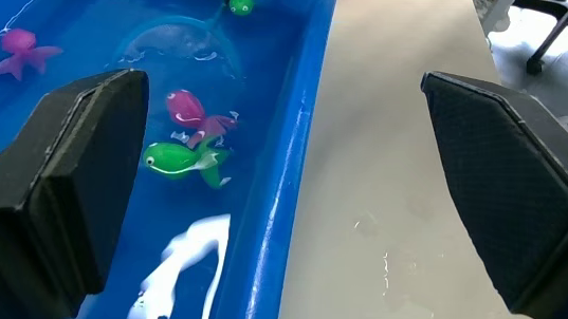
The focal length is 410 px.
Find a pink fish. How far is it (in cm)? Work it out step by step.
Location: (185, 110)
Endpoints: (185, 90), (214, 137)
Apparent size = √((214 - 185)² + (137 - 90)²) = 55 px
Actual size ≈ 2.9 cm
Distance from the camera = focal length × actual size / apparent size = 410 × 2.9 / 55 = 21.6 cm
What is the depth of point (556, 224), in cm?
5.8
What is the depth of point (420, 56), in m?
0.335
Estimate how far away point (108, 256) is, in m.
0.070
